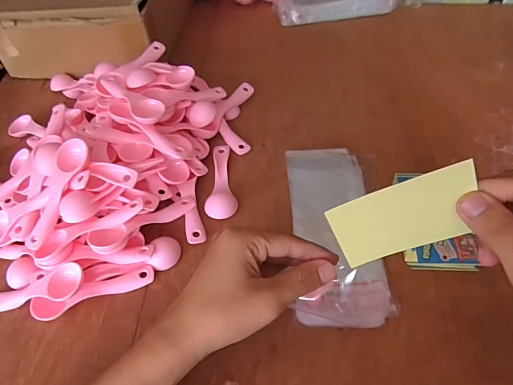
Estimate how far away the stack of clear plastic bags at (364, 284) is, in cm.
38.6
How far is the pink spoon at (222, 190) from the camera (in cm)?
43.2
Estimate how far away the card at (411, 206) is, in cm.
24.9
